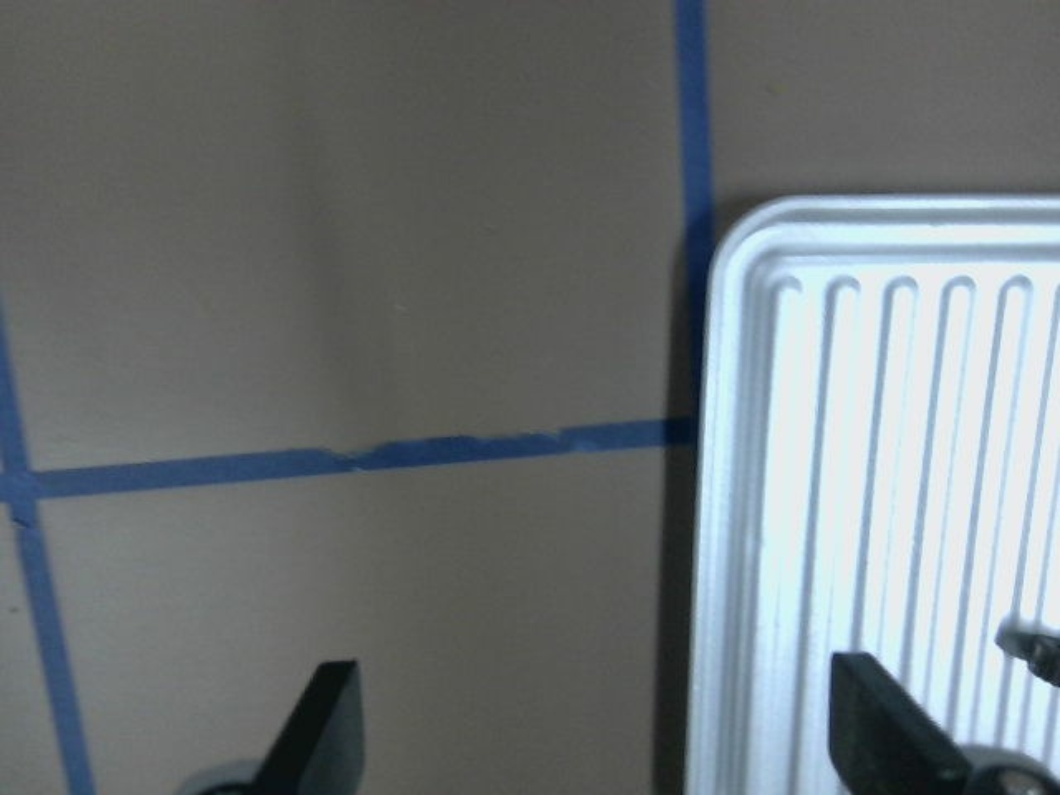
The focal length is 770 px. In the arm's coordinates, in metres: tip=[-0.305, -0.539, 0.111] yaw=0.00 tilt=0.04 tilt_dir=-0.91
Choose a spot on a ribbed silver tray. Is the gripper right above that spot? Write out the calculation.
Ribbed silver tray: pixel (881, 438)
Going straight down, the gripper lands at: (561, 524)
Error right in the image ≈ 0.113 m
Error up in the image ≈ 0.029 m
Image right, in the arm's axes = (cos(yaw), sin(yaw)) = (cos(0.00), sin(0.00)) = (1.000, 0.000)
Image up, in the arm's axes = (-sin(yaw), cos(yaw)) = (0.000, 1.000)
Move = error right × image right + error up × image up = 0.113 × (1.000, 0.000) + 0.029 × (0.000, 1.000) = (0.113, 0.029) m
Goal = tip + move = (-0.305, -0.539) + (0.113, 0.029) = (-0.192, -0.510) m
Distance to move = √(0.113² + 0.029²) = 0.117 m
Lined up (within 0.02 m)? 0.117 ≥ 0.02, so no
